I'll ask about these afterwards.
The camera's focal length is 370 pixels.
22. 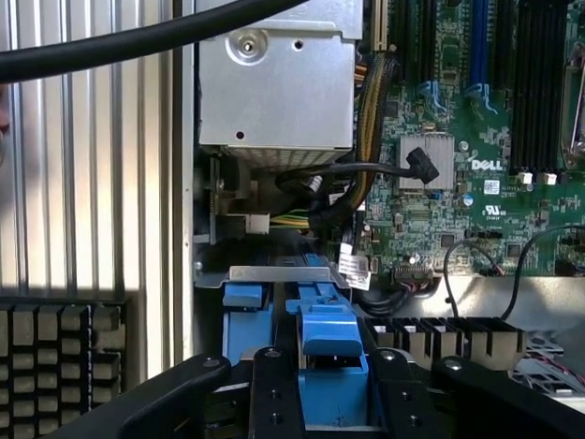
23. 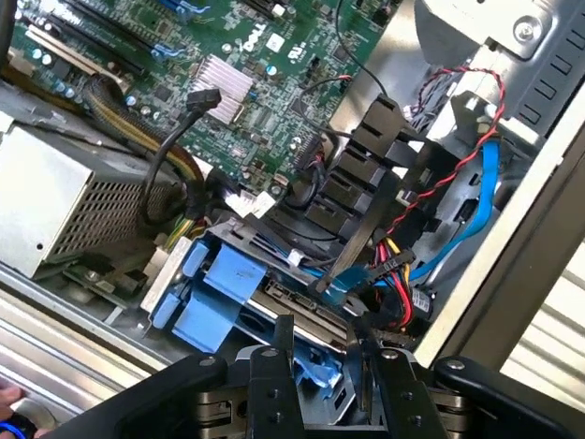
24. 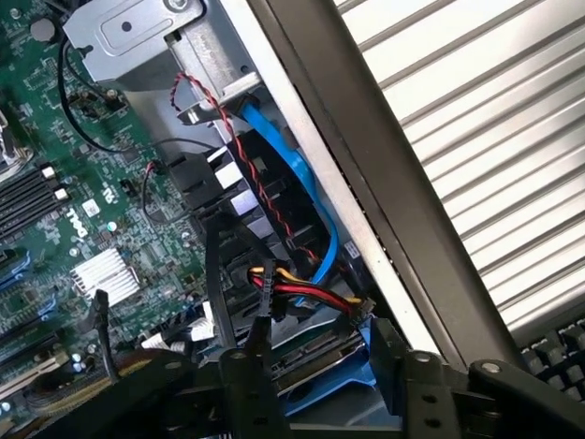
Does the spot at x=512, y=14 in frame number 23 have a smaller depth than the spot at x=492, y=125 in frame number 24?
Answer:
Yes
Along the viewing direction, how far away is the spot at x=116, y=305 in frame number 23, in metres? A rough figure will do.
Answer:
0.20 meters
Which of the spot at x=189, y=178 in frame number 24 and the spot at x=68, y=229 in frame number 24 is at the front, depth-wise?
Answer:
The spot at x=189, y=178 in frame number 24
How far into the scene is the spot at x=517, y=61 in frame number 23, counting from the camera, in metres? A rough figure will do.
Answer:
0.25 meters
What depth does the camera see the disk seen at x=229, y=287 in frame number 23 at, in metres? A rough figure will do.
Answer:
0.19 meters
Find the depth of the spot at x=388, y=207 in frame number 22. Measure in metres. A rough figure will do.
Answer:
0.30 meters
